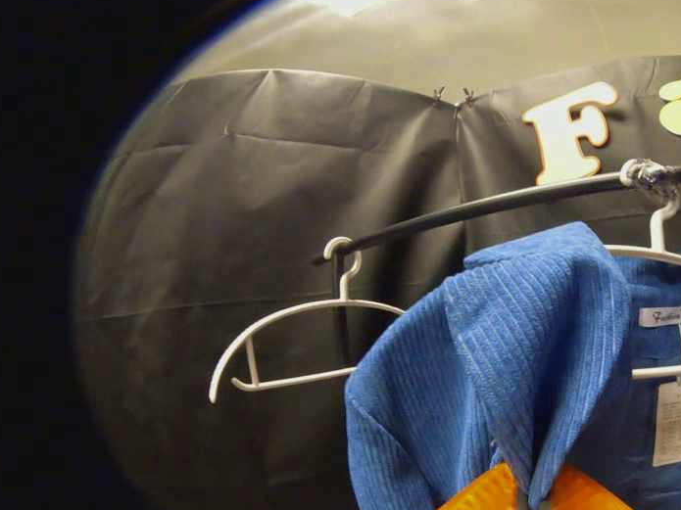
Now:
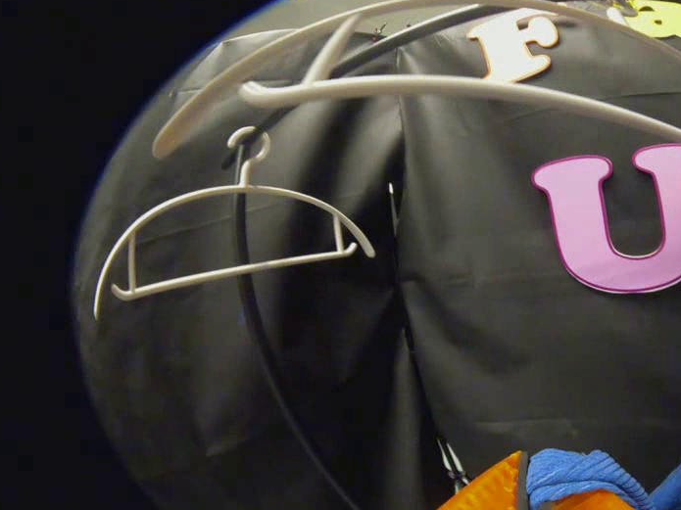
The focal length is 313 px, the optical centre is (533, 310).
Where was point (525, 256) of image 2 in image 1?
hidden
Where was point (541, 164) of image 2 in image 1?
hidden
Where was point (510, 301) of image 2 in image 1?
hidden
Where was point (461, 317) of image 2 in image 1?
hidden
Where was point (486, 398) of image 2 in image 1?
hidden
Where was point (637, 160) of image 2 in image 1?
hidden
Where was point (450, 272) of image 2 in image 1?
hidden
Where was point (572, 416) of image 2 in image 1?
hidden
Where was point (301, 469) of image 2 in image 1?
[350, 507]
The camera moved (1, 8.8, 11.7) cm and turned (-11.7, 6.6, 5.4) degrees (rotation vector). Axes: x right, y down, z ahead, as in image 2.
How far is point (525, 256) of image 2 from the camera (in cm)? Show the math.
In image 1: hidden, so can't triangulate
Depth by eye ≈ 58.7 cm
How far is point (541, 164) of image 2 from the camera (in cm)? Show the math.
In image 1: hidden, so can't triangulate
Depth by eye ≈ 55.7 cm
